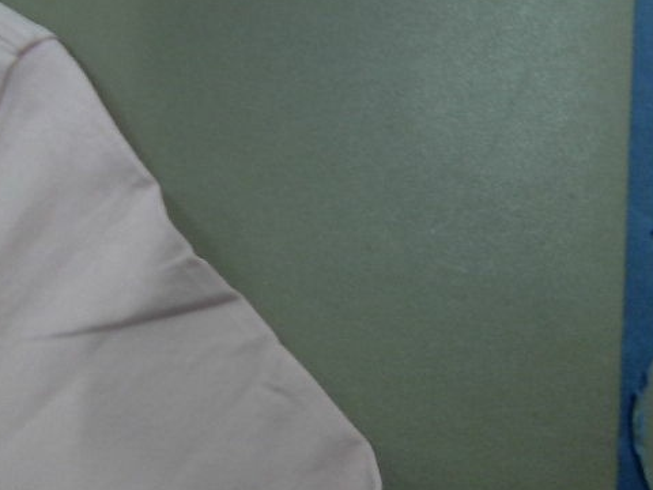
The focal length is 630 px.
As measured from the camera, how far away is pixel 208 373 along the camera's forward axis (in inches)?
6.96

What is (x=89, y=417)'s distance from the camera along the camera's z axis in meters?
0.176

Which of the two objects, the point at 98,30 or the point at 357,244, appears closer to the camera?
the point at 357,244

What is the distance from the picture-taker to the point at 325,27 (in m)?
0.200

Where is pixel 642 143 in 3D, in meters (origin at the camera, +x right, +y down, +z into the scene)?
(0.091, -0.029, 0.185)

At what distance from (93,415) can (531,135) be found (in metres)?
0.150

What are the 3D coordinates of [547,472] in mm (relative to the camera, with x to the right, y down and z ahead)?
(57, 59, 167)

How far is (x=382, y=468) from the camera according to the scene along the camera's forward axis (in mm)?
169

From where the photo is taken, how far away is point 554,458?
6.61 inches

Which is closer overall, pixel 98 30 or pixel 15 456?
pixel 15 456

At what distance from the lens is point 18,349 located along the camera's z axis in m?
0.181

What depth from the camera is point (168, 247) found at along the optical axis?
186 mm

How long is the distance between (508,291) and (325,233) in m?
0.054

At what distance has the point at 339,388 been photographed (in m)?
0.174

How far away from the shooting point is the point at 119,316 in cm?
18.2

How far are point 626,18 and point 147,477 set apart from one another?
0.194m

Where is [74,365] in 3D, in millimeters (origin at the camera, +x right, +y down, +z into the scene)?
(-73, 35, 179)

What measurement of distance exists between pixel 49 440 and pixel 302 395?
7.3cm

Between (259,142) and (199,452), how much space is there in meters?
0.092

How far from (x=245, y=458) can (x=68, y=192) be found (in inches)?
3.78
